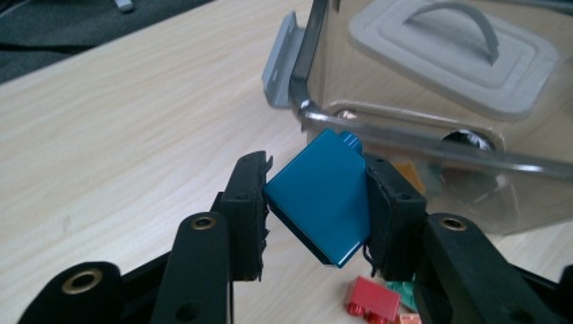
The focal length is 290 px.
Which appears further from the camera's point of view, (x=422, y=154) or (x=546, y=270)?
(x=546, y=270)

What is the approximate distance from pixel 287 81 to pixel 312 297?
0.548ft

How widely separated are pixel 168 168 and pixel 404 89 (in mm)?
280

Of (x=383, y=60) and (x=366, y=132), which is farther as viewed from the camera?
(x=383, y=60)

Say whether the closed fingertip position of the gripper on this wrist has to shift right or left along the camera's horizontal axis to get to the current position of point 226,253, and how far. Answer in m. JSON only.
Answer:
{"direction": "left", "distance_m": 0.022}

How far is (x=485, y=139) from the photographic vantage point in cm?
31.1

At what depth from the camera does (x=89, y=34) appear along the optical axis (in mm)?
1376

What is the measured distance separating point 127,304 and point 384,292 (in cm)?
18.7

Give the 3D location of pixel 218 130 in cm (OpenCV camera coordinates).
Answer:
(-7.3, -3.4, 31.4)

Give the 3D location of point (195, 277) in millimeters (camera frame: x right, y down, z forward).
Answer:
(-17, 21, 54)

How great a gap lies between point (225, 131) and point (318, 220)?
0.238 m

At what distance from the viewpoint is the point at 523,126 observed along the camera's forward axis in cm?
32.3

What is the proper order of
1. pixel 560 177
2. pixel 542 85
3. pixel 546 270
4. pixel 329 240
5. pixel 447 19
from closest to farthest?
pixel 329 240 < pixel 560 177 < pixel 546 270 < pixel 542 85 < pixel 447 19

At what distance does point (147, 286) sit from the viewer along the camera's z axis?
0.216ft

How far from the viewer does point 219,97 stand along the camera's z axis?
1.105 ft

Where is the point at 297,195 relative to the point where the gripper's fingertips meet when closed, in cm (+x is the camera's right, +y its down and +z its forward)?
(-0.6, 0.3, -1.7)

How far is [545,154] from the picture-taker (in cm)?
30.4

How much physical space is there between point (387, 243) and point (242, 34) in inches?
15.14

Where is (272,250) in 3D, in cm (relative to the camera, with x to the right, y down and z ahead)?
(-1.2, 7.5, 25.0)

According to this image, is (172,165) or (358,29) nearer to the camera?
(172,165)

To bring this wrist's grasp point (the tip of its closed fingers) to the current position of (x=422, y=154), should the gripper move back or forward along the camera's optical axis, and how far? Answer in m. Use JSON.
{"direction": "forward", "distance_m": 0.037}

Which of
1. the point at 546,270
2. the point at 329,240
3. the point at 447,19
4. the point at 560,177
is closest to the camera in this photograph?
the point at 329,240

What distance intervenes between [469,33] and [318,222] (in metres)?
0.426

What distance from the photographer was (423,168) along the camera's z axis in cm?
17.9

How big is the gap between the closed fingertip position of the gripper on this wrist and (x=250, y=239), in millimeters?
44

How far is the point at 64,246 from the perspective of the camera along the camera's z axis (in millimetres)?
249

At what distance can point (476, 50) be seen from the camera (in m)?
0.372
